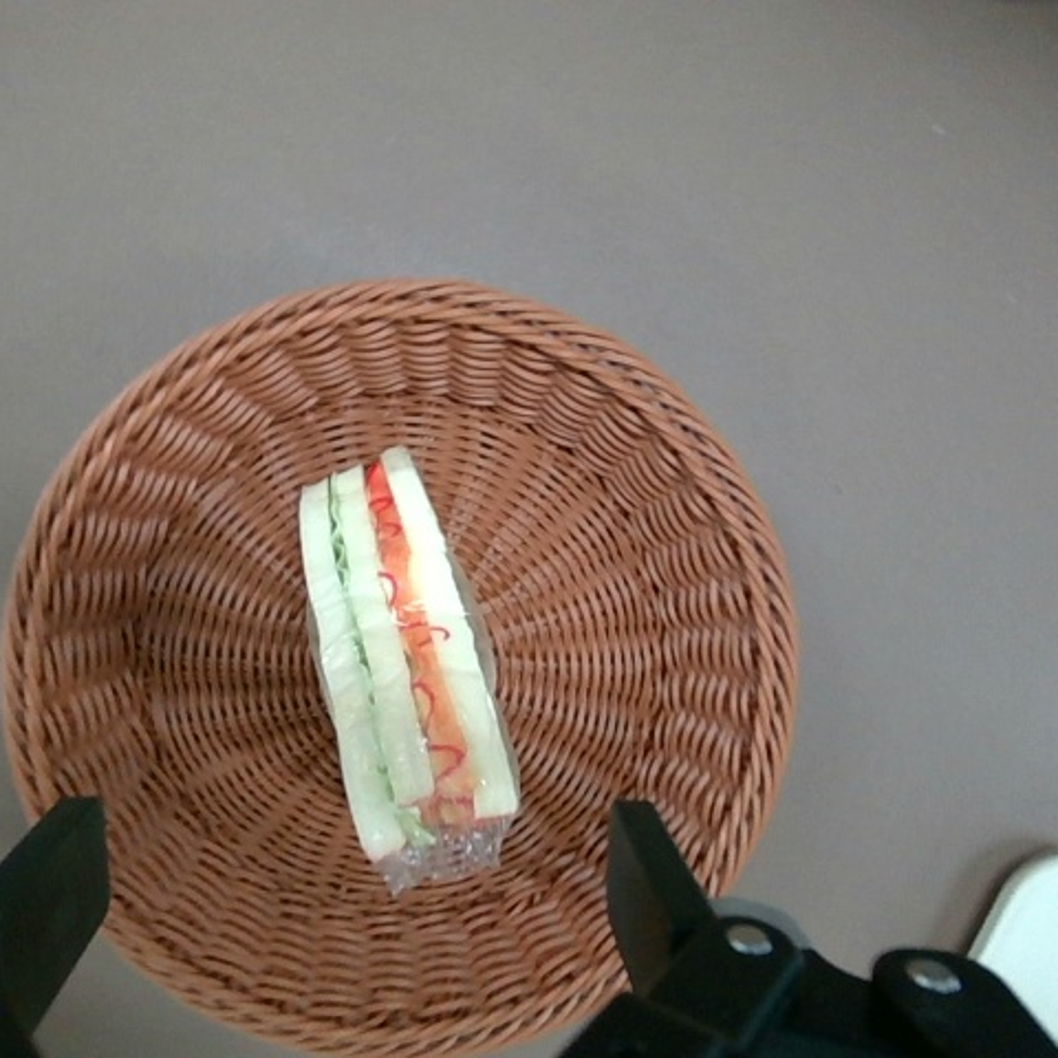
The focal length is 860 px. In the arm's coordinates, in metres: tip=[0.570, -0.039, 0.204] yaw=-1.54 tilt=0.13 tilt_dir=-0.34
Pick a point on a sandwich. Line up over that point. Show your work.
Sandwich: at (404, 662)
Where the gripper would land: (370, 697)
Offset right in the image ≈ 0.010 m
Offset up in the image ≈ 0.010 m
Image right, in the arm's axes = (cos(yaw), sin(yaw)) = (cos(-1.54), sin(-1.54)) = (0.031, -1.000)
Image up, in the arm's axes = (-sin(yaw), cos(yaw)) = (1.000, 0.031)
Move = offset right × image right + offset up × image up = 0.010 × (0.031, -1.000) + 0.010 × (1.000, 0.031) = (0.010, -0.010) m
Target = tip + move = (0.570, -0.039) + (0.010, -0.010) = (0.580, -0.049) m
Distance to move = √(0.010² + (-0.010)²) = 0.014 m
Lined up before the move (within 0.02 m)? 0.014 < 0.02, so yes
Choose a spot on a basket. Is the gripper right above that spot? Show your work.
Basket: at (157, 662)
Where the gripper would land: (370, 697)
Offset right in the image ≈ -0.089 m
Offset up in the image ≈ -0.004 m
Image right, in the arm's axes = (cos(yaw), sin(yaw)) = (cos(-1.54), sin(-1.54)) = (0.031, -1.000)
Image up, in the arm's axes = (-sin(yaw), cos(yaw)) = (1.000, 0.031)
Move = offset right × image right + offset up × image up = -0.089 × (0.031, -1.000) + (-0.004) × (1.000, 0.031) = (-0.007, 0.089) m
Target = tip + move = (0.570, -0.039) + (-0.007, 0.089) = (0.563, 0.050) m
Distance to move = √((-0.007)² + 0.089²) = 0.089 m
Lined up (within 0.02 m)? 0.089 ≥ 0.02, so no
